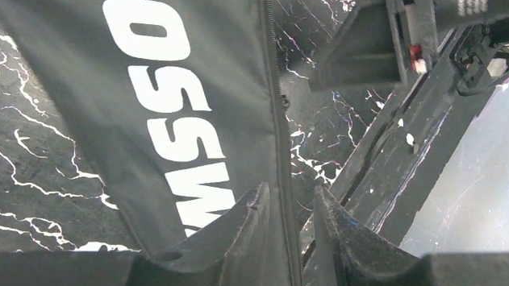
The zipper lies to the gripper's left.
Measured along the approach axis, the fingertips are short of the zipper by fifteen centimetres.
